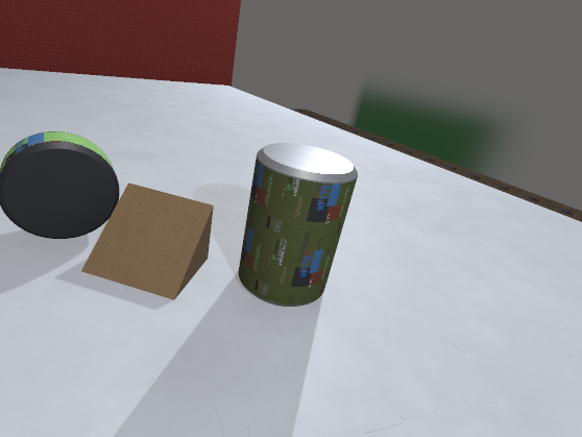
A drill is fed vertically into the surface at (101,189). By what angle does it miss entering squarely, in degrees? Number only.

90

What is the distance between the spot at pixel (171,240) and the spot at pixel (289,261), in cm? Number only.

9.6

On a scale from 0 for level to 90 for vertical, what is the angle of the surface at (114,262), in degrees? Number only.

40

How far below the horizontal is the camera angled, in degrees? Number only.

26

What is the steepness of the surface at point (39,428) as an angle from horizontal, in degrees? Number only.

0

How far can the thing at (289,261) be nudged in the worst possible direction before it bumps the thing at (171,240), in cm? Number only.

3.1

